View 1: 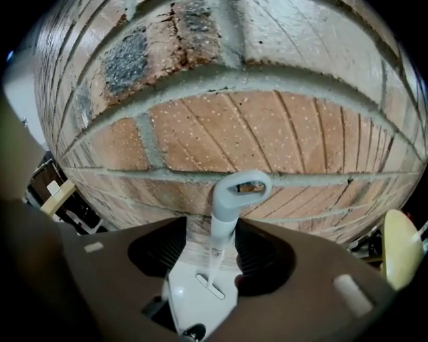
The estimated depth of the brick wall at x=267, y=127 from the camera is 0.044 meters.
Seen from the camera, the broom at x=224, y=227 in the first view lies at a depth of 0.077 meters.
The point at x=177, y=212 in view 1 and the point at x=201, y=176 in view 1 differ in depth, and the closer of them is the point at x=201, y=176 in view 1.
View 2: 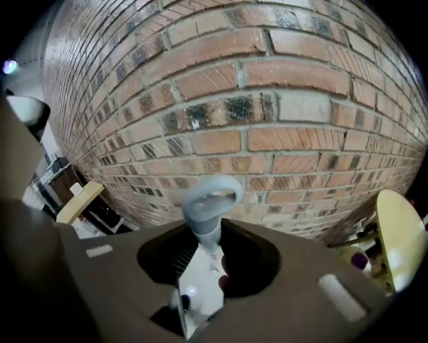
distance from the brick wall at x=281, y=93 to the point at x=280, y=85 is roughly 0.014 meters
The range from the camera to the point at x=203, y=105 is 0.170 meters.
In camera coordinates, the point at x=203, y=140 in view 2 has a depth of 0.213 meters.
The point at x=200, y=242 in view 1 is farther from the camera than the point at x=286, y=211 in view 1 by 0.073 meters.
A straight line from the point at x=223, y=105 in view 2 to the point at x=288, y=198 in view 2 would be 0.299 meters long.
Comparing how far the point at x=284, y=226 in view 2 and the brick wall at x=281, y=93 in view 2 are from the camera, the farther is the point at x=284, y=226 in view 2.
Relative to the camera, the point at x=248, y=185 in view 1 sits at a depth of 0.070 meters.
